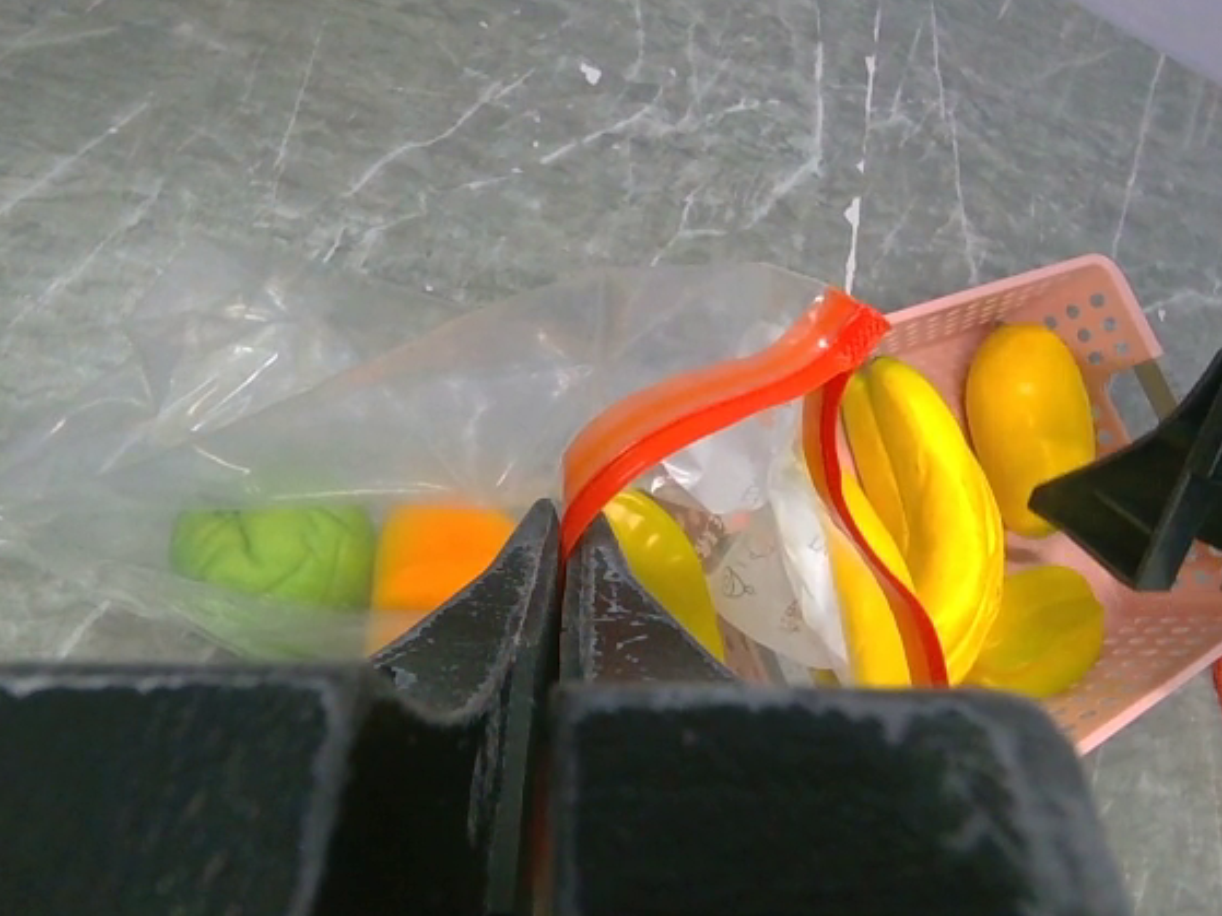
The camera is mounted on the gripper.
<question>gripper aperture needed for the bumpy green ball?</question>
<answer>3.4 centimeters.</answer>
